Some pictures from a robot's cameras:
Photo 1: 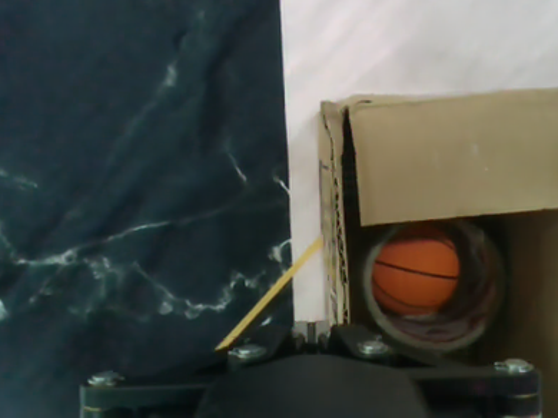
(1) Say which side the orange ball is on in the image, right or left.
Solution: Right
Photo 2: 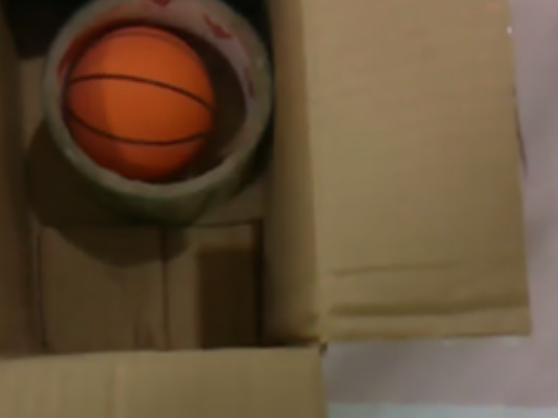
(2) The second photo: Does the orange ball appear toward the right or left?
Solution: Left
